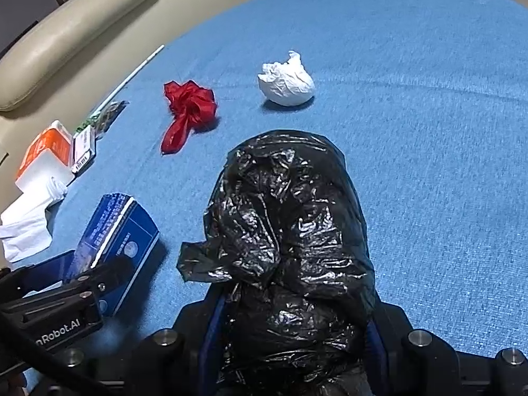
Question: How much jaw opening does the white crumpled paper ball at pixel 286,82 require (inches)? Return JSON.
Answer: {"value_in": 1.9}

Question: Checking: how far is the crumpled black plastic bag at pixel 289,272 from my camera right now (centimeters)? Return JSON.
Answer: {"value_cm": 10.1}

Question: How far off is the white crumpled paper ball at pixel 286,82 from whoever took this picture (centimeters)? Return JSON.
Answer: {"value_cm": 28.8}

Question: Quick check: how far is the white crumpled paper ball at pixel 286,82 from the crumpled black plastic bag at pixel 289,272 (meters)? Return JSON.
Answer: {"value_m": 0.226}

